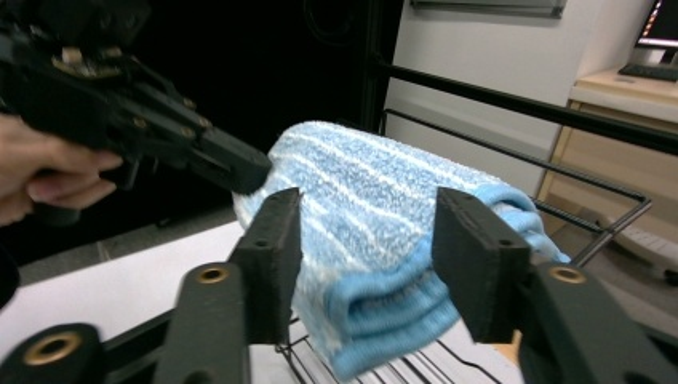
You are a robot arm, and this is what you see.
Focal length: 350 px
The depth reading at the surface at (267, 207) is 94 mm.
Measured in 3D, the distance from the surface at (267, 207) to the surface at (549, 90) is 1367 mm.
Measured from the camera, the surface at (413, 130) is 1749 mm away.
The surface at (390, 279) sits 126 mm from the camera.
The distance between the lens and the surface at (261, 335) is 77 mm.
